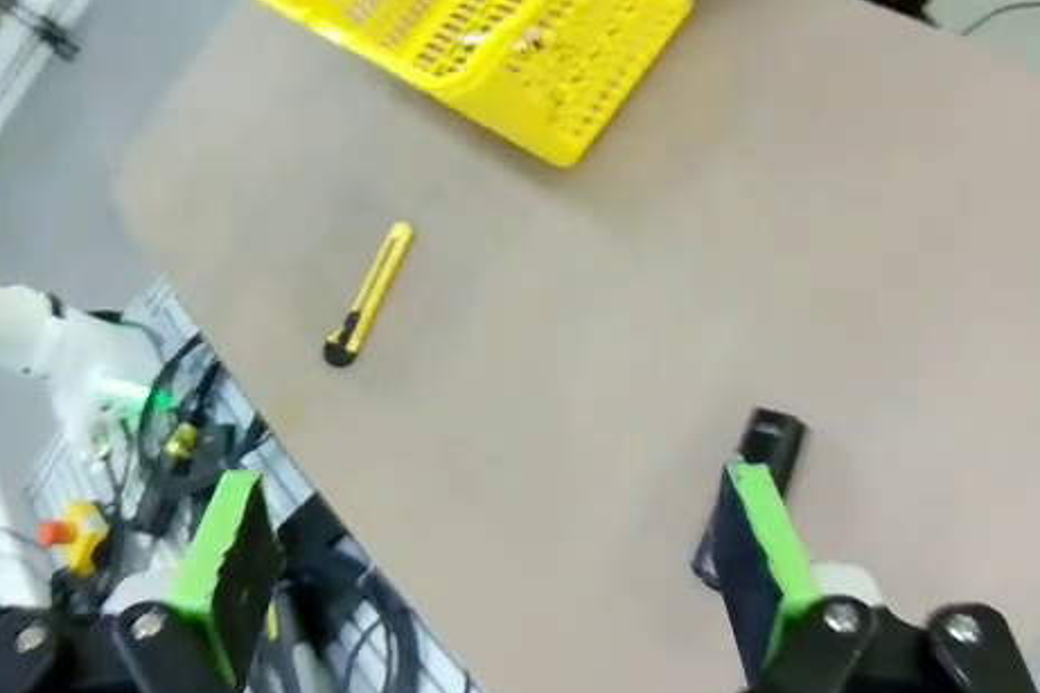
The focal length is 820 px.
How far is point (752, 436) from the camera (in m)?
0.477
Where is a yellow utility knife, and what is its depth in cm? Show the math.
Location: (346, 339)
Edge pixels: (332, 365), (411, 226)
Size in pixels = √((411 - 332)² + (365 - 226)²) = 160 px
Actual size ≈ 14.5 cm
Distance = focal length × actual size / size in pixels = 820 × 14.5 / 160 = 74.3 cm
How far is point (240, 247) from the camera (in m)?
0.883
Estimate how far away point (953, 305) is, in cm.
47.4
